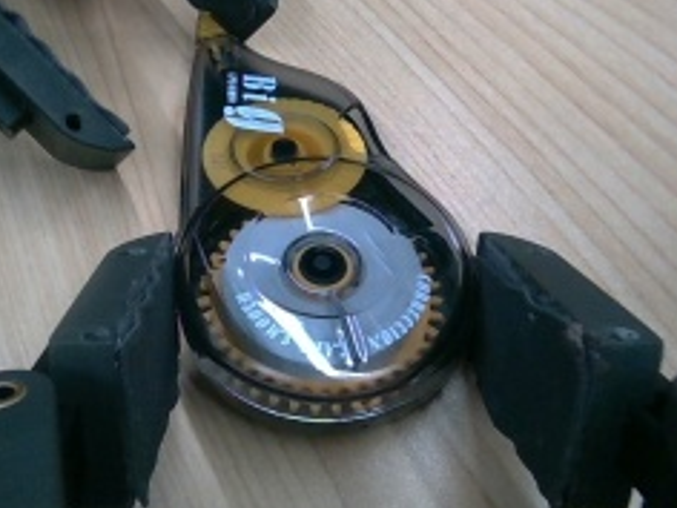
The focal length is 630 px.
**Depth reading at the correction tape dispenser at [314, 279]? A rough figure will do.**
Approx. 4 in

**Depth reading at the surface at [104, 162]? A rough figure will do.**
Approx. 5 in

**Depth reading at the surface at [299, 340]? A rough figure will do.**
Approx. 3 in

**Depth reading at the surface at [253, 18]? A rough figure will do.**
Approx. 5 in

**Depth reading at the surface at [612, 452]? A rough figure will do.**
Approx. 3 in

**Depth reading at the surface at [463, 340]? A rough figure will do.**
Approx. 4 in

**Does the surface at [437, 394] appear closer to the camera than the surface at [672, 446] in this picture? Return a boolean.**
False

